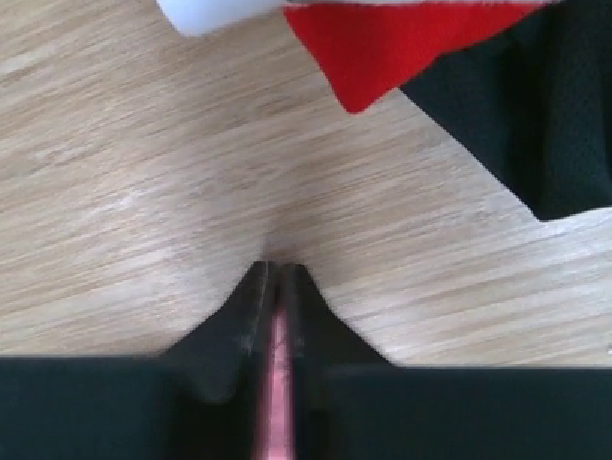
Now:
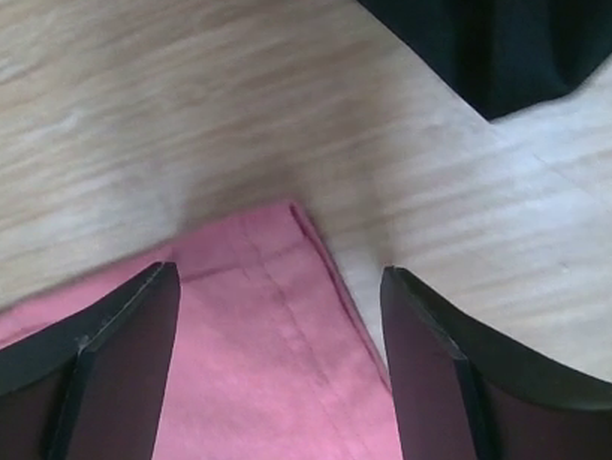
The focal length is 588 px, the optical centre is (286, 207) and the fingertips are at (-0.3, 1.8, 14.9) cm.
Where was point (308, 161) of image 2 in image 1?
[356, 242]
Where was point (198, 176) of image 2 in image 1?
[246, 254]
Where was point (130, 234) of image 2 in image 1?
[180, 306]
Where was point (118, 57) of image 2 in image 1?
[174, 142]
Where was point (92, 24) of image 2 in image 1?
[150, 112]
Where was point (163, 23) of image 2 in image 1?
[219, 111]
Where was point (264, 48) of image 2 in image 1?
[315, 137]
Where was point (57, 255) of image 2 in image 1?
[109, 323]
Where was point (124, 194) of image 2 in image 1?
[175, 268]
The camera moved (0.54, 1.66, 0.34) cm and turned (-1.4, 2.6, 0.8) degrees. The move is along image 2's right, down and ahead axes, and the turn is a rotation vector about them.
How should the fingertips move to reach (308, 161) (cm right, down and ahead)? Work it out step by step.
In image 1: (356, 242)
Lens distortion: small
Corrected for the turn = (356, 242) rotated by (1.4, -2.6, -0.8) degrees = (329, 227)
Parallax in y = 227 − 161 = 66 px
Pixels from centre = 227 − 207 = 20 px
Depth = (focal length × move down − pixels from centre × move ahead) ÷ parallax = (588 × 1.66 − 20 × 0.34) ÷ 66 = (976.08 − 6.8) ÷ 66 = 969.28 ÷ 66 = 14.7 cm
Right of the camera = (x − centre x) × depth ÷ focal length = (308 − 286) × 14.7 ÷ 588 = 0.5 cm
Down from the camera = (y − centre y) × depth ÷ focal length = (161 − 207) × 14.7 ÷ 588 = -1.1 cm
Offset = (right, down, depth) − fingertips = (0.5, -1.1, 14.7) − (-0.3, 1.8, 14.9) = (0.8, -2.9, -0.2) cm
Is that point where the fingertips would close? no
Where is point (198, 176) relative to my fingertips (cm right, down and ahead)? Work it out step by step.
In image 1: (246, 254)
Lens distortion: small
Corrected for the turn = (246, 254) rotated by (1.4, -2.6, -0.8) degrees = (220, 240)
Parallax in y = 240 − 176 = 64 px
Pixels from centre = 240 − 207 = 33 px
Depth = (focal length × move down − pixels from centre × move ahead) ÷ parallax = (588 × 1.66 − 33 × 0.34) ÷ 64 = (976.08 − 11.22) ÷ 64 = 964.86 ÷ 64 = 15.1 cm
Right of the camera = (x − centre x) × depth ÷ focal length = (198 − 286) × 15.1 ÷ 588 = -2.3 cm
Down from the camera = (y − centre y) × depth ÷ focal length = (176 − 207) × 15.1 ÷ 588 = -0.8 cm
Offset = (right, down, depth) − fingertips = (-2.3, -0.8, 15.1) − (-0.3, 1.8, 14.9) = (-2.0, -2.6, 0.2) cm
Is that point where the fingertips would close? no
